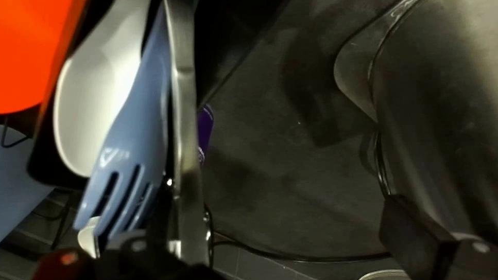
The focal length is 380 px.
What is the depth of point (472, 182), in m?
0.17
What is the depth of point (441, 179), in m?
0.18
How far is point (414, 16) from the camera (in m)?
0.24
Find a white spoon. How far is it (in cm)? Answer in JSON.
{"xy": [99, 71], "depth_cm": 14.1}
